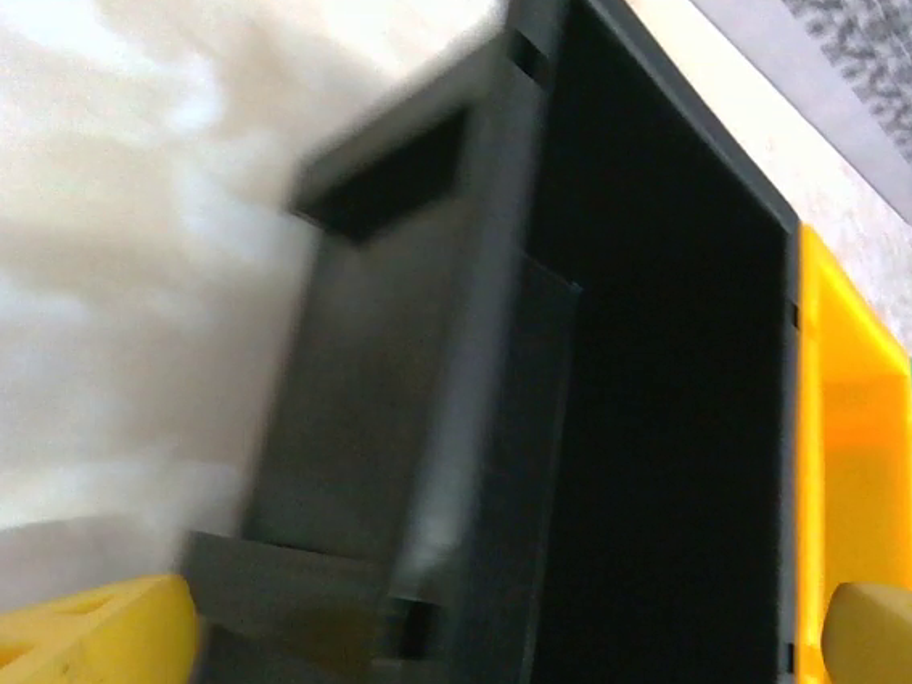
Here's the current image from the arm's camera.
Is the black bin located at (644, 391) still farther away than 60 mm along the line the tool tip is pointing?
Yep.
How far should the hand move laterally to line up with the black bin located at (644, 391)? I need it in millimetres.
43 mm to the right, roughly.
